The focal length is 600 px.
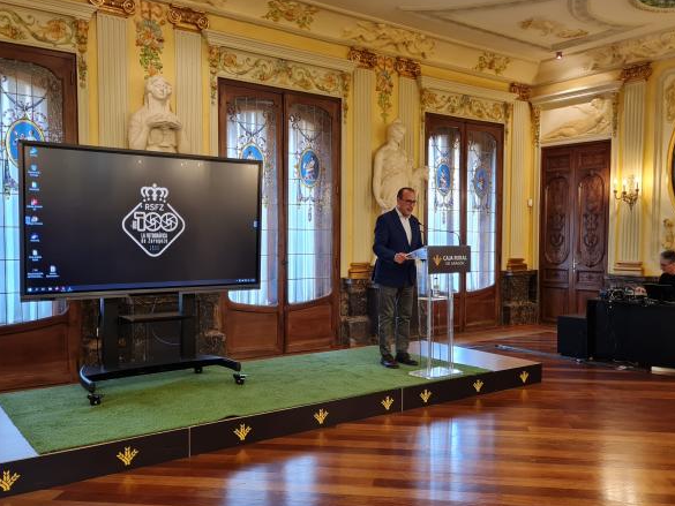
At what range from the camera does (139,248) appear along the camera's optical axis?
4.41 metres

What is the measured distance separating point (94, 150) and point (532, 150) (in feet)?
20.9

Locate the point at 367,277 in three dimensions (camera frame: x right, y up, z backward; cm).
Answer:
(35, -28, -696)

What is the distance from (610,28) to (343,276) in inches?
166

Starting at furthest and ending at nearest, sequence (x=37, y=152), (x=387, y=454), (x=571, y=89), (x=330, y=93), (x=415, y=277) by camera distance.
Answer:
(x=571, y=89) > (x=330, y=93) > (x=415, y=277) > (x=37, y=152) > (x=387, y=454)

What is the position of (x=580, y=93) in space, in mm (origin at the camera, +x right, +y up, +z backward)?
(3255, 2127, -8062)

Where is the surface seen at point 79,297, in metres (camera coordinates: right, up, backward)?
(-1.78, -0.31, -4.20)

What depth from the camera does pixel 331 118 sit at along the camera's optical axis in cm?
679

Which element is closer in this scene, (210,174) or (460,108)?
(210,174)

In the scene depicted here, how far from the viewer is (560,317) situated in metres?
6.30

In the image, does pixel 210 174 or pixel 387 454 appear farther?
pixel 210 174

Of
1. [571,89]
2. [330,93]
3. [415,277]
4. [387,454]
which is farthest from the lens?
[571,89]

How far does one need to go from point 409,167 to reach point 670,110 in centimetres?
318

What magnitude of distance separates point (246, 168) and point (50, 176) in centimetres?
143

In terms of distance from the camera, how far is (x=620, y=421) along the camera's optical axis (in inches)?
159

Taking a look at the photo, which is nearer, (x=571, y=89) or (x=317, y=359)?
(x=317, y=359)

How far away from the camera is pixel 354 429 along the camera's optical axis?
391cm

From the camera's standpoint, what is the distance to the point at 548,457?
335 centimetres

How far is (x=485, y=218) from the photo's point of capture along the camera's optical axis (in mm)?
8258

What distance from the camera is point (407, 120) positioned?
7385mm

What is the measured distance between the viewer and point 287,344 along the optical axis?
6471 millimetres

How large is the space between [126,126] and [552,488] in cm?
451

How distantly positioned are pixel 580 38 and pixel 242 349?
5.47 meters
